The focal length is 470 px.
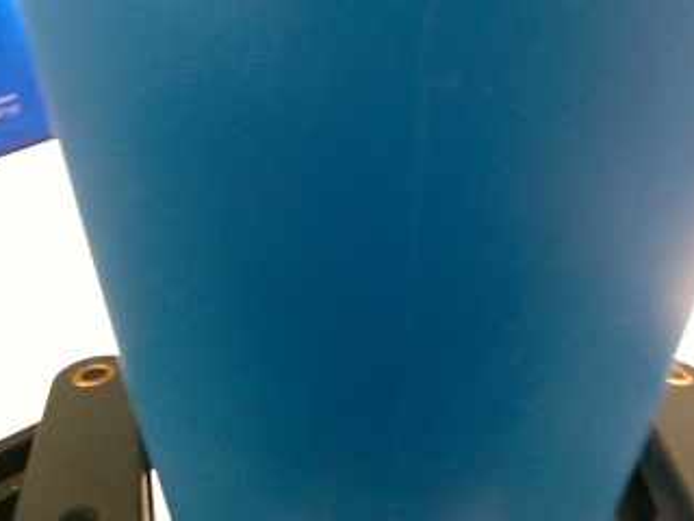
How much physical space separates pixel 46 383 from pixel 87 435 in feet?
0.38

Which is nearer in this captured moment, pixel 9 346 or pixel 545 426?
pixel 545 426

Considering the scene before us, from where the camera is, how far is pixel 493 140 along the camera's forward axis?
1.60 inches

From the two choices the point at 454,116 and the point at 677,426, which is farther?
the point at 677,426

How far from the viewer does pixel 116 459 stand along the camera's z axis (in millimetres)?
64

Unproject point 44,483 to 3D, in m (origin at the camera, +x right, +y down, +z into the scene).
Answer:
(-0.040, 0.030, 0.059)

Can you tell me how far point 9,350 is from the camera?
174 millimetres

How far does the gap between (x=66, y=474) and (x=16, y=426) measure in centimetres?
11.2

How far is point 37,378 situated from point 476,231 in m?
0.18

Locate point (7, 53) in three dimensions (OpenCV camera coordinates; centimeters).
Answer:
(-25.0, -15.3, 32.6)

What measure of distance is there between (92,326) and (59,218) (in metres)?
0.11

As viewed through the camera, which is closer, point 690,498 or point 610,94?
point 610,94

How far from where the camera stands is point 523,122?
4.0cm

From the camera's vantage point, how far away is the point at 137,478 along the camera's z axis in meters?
0.06

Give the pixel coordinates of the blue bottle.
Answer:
[393,237]

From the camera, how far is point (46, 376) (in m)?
0.16

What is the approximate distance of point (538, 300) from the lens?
4.9 centimetres

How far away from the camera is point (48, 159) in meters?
0.34
